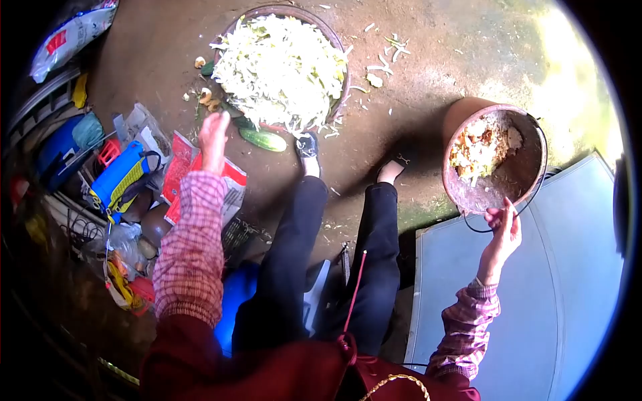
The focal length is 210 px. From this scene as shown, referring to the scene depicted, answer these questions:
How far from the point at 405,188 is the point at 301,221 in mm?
456

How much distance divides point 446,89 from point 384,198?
16.09 inches

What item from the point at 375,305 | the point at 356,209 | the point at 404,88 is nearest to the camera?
the point at 375,305

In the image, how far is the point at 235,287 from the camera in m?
1.295

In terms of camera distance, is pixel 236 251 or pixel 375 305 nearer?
pixel 375 305

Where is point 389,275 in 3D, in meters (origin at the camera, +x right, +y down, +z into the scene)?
(0.176, 0.160, 0.437)

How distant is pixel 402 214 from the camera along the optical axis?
859 mm

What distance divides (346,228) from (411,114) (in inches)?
26.39

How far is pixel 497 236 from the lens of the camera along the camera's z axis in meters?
0.250

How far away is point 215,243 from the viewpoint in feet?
1.071

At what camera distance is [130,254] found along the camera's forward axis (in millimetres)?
1029

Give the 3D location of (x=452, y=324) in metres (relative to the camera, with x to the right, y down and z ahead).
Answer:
(0.269, 0.229, 0.282)

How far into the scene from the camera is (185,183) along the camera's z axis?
31.7cm

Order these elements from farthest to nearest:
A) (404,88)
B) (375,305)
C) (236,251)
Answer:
1. (236,251)
2. (404,88)
3. (375,305)

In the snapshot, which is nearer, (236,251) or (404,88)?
(404,88)

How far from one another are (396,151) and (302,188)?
36.4 cm

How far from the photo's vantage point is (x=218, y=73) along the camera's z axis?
0.354 m

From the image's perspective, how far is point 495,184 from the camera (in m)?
0.448

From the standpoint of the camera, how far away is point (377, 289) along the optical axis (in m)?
0.421

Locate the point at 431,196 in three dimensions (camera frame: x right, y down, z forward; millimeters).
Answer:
(485, -40, 753)

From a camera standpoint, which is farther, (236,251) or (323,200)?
(236,251)

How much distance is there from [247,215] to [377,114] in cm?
95.5

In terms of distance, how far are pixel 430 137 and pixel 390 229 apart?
1.170 feet
